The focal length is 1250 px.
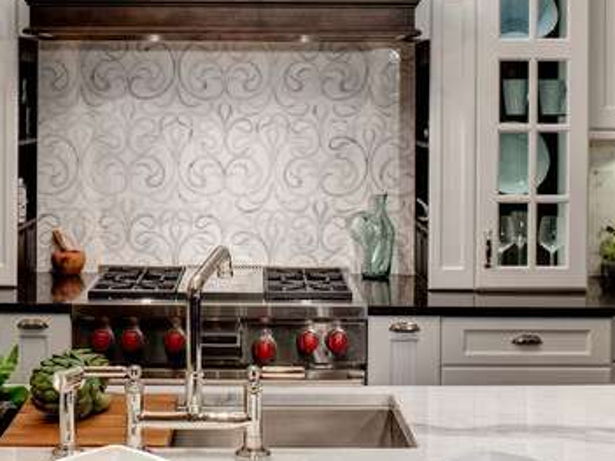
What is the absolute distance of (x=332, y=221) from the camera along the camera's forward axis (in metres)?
4.31

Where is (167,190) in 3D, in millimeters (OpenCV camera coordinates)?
(-477, -141, 4324)

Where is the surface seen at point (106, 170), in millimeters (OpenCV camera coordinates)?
(-687, -208, 4331)

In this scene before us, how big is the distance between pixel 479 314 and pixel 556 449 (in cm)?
147

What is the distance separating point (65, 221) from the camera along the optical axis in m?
4.35

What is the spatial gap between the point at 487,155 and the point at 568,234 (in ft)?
1.17

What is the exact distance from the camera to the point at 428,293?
393 centimetres

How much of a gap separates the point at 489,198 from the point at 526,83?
1.27ft

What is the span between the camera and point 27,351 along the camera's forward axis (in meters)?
3.83

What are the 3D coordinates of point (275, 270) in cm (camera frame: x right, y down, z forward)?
(-10, 13, 423)

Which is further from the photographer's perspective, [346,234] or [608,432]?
[346,234]

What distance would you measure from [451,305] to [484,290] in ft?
0.83

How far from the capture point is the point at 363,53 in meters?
4.26

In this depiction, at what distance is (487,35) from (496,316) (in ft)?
2.92

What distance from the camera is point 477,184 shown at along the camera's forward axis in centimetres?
394

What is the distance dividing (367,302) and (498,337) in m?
0.40

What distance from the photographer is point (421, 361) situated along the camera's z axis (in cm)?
375

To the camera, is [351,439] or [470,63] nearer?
[351,439]

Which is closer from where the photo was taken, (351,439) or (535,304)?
(351,439)

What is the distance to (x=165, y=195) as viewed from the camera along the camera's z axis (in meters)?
4.33

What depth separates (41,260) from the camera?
4403 millimetres
